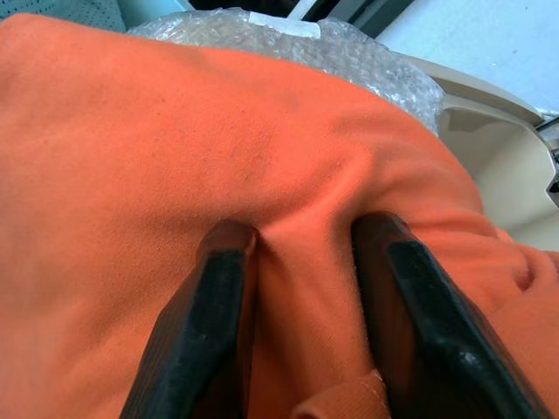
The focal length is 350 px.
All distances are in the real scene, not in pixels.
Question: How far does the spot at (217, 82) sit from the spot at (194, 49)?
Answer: 21 millimeters

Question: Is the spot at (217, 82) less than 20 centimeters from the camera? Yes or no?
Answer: yes

